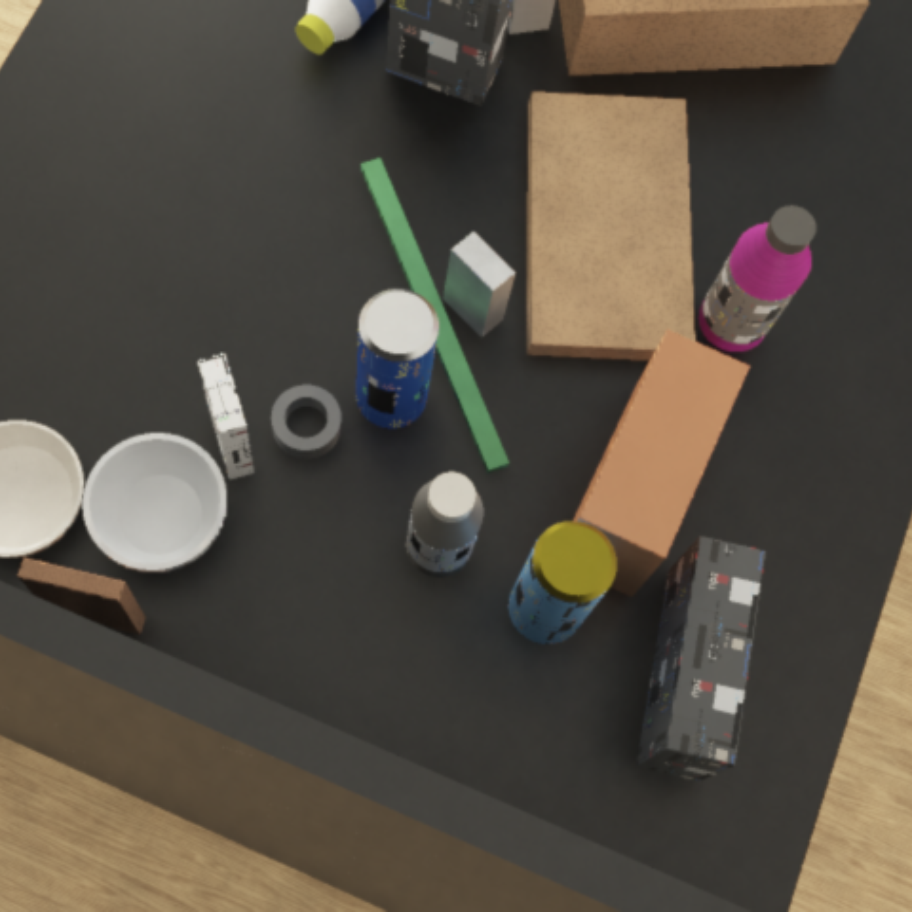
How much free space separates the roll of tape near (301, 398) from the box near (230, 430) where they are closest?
22 mm
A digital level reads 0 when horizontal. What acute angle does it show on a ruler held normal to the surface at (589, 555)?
90 deg
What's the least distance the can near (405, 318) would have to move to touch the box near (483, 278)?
58 mm
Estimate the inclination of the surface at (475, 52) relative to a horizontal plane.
90 deg
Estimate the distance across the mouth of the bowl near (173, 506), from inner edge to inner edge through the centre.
92 mm
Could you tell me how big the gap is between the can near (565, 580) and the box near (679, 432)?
9 mm
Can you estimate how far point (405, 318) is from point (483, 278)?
96 mm
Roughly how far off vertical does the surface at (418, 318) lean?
89 deg
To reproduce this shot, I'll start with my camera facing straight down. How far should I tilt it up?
20 deg
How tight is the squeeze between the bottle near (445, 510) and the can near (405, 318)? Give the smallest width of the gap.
69 mm
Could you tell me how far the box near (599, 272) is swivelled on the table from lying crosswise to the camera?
89 deg
